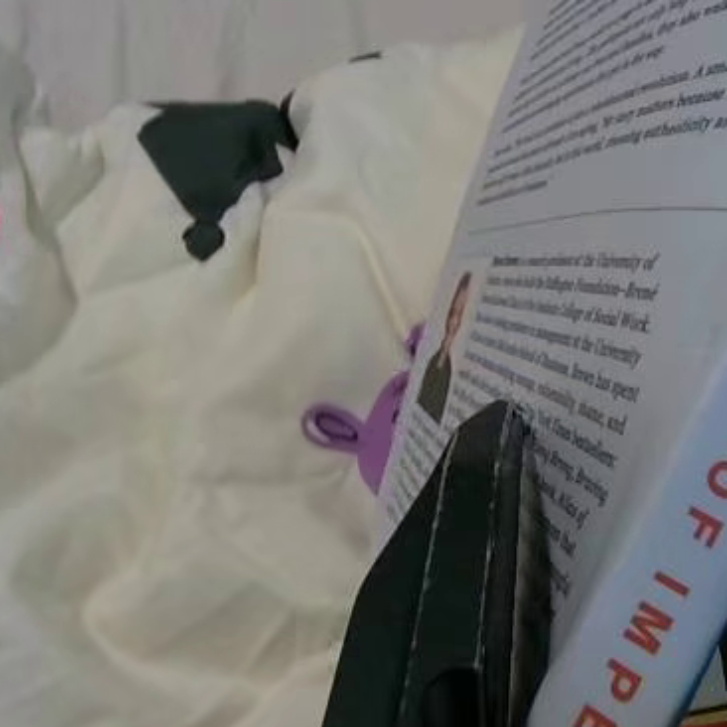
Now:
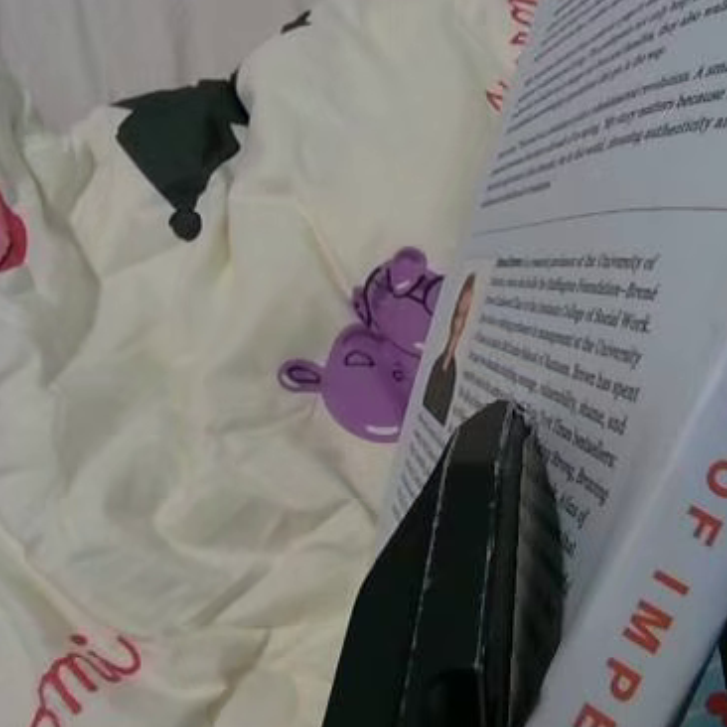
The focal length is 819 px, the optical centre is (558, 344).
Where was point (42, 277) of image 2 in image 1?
[4, 271]
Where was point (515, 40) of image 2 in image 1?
hidden
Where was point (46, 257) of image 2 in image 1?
[16, 252]
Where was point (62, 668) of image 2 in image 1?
out of view
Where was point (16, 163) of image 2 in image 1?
[7, 150]
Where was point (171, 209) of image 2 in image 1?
[189, 220]
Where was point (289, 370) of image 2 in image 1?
[317, 417]
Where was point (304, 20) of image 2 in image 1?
[375, 55]
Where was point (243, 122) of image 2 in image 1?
[290, 144]
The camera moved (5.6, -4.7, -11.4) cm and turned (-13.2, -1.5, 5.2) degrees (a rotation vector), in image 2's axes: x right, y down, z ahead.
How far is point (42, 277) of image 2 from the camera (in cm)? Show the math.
In image 1: (4, 271)
Lens distortion: small
Without the rotation = (4, 271) rotated by (13.2, 1.5, -5.2) degrees = (0, 129)
Shift in y = 129 - 277 = -148 px
Pixels from centre = 129 - 344 = -215 px
Depth = (focal length * move down - pixels from centre * move ahead) / shift = (819 * (-4.7) - (-215) * (-11.4)) / (-148) = (-3849.3 - 2451) / (-148) = -6300.3 / (-148) = 42.6 cm
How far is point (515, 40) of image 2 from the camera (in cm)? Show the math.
In image 1: hidden, so can't triangulate
Depth ~ 53.2 cm
